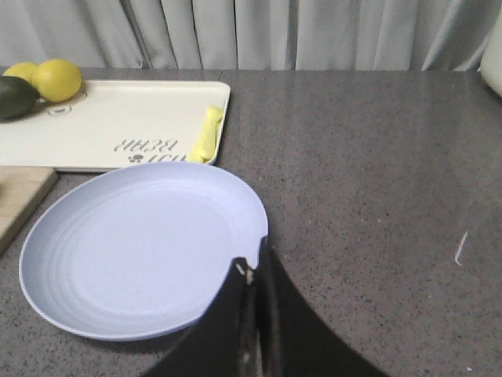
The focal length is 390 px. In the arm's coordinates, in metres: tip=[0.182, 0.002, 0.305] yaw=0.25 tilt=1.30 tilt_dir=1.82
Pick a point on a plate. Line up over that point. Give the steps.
Plate: at (126, 259)
Going straight down, the gripper lands: below the image
Offset right in the image ≈ -0.131 m
Offset up in the image ≈ 0.184 m
Image right, in the arm's axes = (cos(yaw), sin(yaw)) = (cos(0.25), sin(0.25)) = (0.969, 0.247)
Image up, in the arm's axes = (-sin(yaw), cos(yaw)) = (-0.247, 0.969)
Move = offset right × image right + offset up × image up = -0.131 × (0.969, 0.247) + 0.184 × (-0.247, 0.969) = (-0.172, 0.146) m
Goal = tip + move = (0.182, 0.002) + (-0.172, 0.146) = (0.010, 0.148) m
Distance to move = √((-0.172)² + 0.146²) = 0.226 m
Lined up before the move (within 0.02 m)? 0.226 ≥ 0.02, so no
